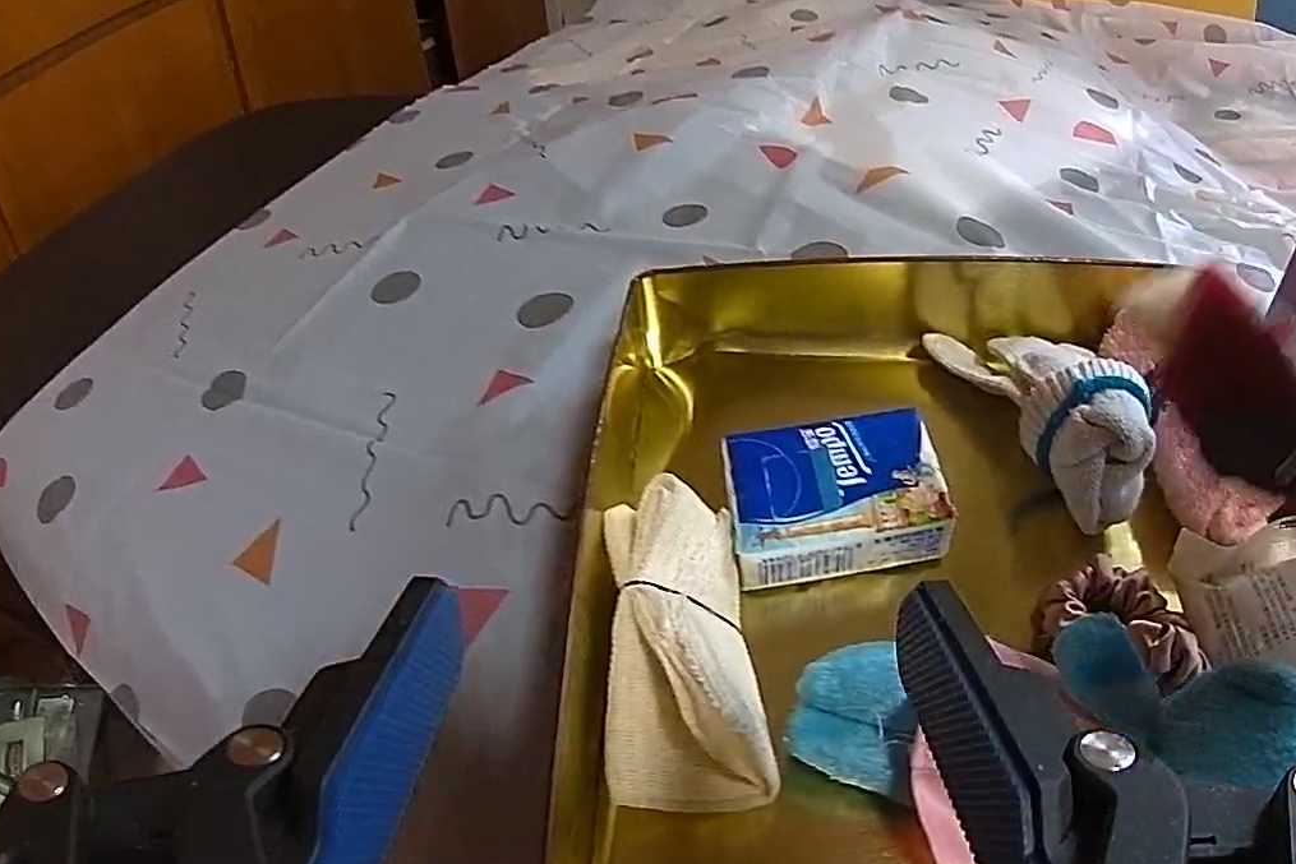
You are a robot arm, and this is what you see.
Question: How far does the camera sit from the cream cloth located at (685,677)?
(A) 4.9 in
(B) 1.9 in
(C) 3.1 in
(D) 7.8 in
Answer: (D) 7.8 in

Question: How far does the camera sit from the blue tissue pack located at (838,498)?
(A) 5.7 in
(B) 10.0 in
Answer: (B) 10.0 in

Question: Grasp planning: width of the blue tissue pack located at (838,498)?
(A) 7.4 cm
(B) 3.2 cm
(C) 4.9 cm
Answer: (A) 7.4 cm

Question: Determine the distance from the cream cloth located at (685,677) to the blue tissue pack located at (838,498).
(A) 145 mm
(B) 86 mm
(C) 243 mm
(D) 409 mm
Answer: (B) 86 mm

